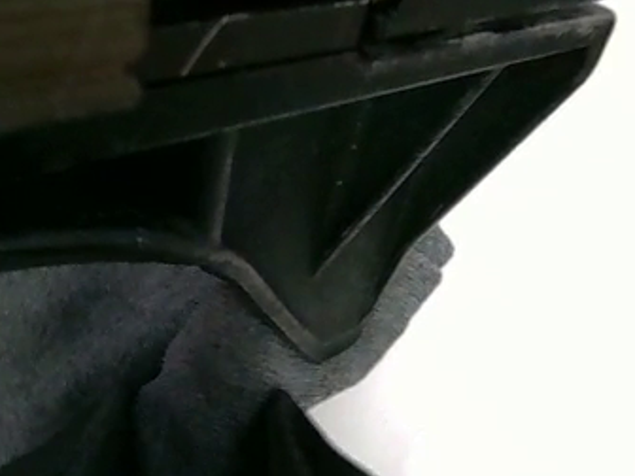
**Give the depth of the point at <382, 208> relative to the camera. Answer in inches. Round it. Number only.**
5

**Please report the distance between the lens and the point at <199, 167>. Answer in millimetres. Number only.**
72

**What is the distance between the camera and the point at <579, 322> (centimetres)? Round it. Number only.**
22

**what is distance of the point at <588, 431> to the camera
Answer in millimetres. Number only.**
216

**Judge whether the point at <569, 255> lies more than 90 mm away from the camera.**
Yes

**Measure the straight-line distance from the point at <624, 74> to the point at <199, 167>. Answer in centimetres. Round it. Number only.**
22

